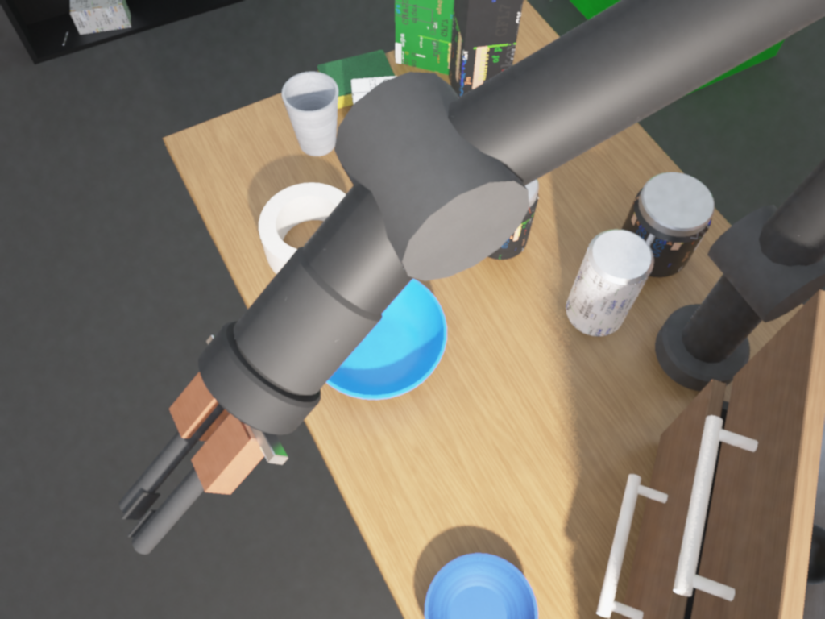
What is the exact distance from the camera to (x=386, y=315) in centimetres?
83.9

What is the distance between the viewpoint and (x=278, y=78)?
227.0cm

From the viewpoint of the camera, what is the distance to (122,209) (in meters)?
2.030

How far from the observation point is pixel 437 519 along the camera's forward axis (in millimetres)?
735

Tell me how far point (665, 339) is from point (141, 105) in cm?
189.0

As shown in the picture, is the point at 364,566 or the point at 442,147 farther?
the point at 364,566

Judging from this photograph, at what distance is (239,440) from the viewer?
0.394 metres

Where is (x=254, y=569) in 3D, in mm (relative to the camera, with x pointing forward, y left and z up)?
(1584, 336, -555)

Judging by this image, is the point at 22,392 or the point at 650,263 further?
the point at 22,392

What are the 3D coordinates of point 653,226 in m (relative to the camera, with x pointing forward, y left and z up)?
(0.800, -0.260, 0.090)

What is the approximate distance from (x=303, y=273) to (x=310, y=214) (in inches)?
21.21

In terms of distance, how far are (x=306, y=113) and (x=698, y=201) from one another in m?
0.454

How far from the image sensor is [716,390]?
0.632 m

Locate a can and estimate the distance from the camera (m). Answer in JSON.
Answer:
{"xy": [608, 281], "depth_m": 0.732}

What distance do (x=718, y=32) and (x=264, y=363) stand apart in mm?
264

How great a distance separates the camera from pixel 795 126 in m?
2.199

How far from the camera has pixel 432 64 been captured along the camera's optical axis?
3.336ft

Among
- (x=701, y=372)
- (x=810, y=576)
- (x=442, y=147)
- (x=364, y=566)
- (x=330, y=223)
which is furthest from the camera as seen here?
(x=364, y=566)
